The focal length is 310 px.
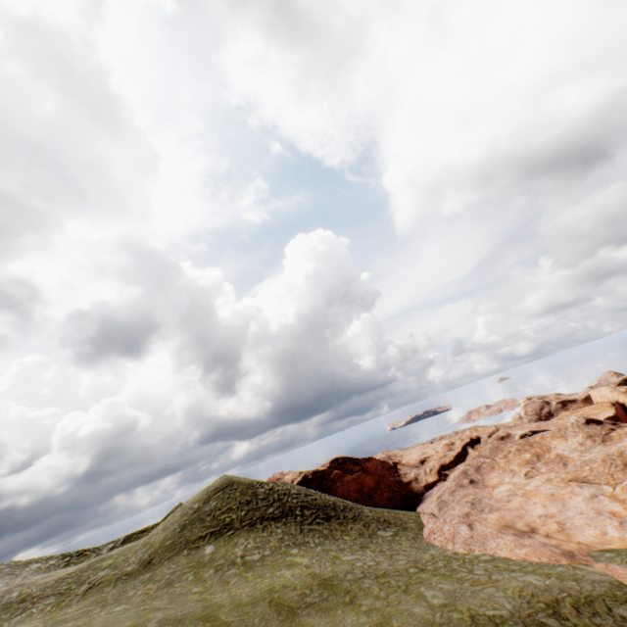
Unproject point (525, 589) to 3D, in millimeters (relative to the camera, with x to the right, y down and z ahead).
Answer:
(9815, 12762, 14508)

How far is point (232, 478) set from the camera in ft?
120

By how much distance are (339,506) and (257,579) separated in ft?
48.4

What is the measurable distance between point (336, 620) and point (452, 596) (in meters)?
5.76

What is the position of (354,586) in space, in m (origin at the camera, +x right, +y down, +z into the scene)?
(2.24, 15.00, 17.23)

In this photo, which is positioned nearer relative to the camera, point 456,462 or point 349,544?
point 349,544

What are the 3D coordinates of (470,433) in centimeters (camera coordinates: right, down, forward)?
(3251, 2481, 6481)

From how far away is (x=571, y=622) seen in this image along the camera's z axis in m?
12.2

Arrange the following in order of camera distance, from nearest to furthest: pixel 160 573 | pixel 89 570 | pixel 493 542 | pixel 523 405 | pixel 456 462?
pixel 493 542
pixel 160 573
pixel 89 570
pixel 456 462
pixel 523 405

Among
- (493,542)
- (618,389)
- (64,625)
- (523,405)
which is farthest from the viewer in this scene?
(523,405)

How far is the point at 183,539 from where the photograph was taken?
2777 centimetres

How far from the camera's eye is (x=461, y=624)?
12336 millimetres

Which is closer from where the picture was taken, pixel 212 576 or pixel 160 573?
pixel 212 576

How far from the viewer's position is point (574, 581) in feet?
49.2

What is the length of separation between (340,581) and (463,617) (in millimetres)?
7372

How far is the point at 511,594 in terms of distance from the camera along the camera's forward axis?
1415 centimetres

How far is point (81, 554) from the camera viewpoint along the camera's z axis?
44.3m

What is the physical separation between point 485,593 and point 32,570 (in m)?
53.3

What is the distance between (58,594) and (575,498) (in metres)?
41.3

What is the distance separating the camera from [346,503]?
3488cm

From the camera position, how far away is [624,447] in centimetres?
2770

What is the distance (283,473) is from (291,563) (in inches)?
1372

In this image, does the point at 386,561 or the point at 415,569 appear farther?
the point at 386,561
